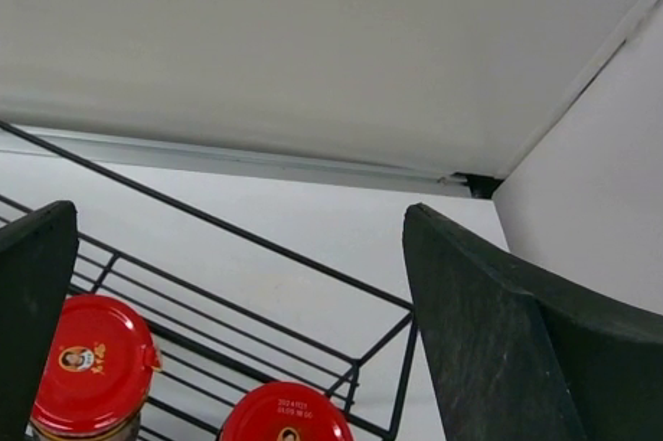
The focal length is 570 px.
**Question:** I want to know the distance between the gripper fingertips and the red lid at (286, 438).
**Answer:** 169 mm.

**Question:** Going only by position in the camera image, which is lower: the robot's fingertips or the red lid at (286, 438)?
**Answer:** The red lid at (286, 438).

